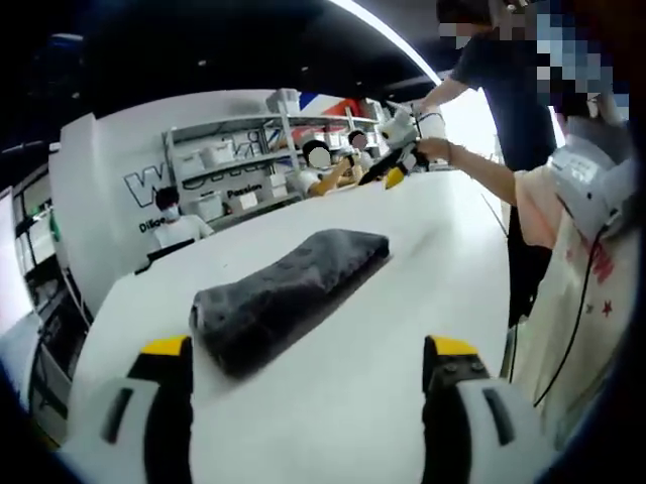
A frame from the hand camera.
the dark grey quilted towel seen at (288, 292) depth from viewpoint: 9.8 inches
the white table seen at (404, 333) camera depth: 8.2 inches
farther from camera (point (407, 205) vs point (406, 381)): point (407, 205)
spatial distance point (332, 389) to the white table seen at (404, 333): 4.0 inches
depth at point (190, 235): 59.3 inches
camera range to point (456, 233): 15.9 inches
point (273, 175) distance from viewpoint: 102.8 inches
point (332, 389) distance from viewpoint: 6.5 inches
